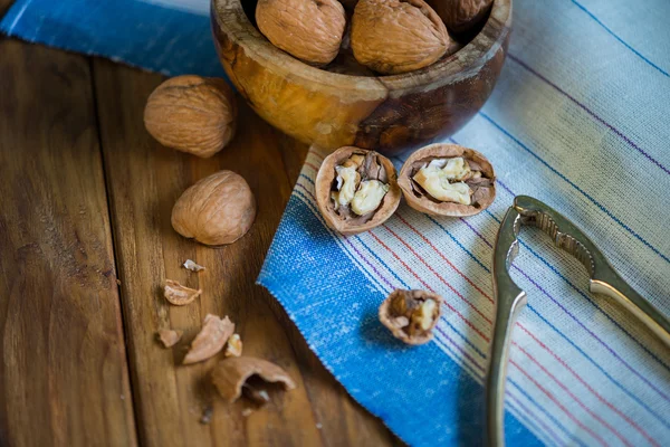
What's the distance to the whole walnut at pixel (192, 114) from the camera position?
50.3 centimetres
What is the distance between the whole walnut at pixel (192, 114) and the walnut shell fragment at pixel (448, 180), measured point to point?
11.6 centimetres
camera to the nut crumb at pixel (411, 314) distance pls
45.3 centimetres
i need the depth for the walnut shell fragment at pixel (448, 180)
48.5 centimetres
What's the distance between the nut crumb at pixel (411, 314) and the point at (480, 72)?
10.5 centimetres
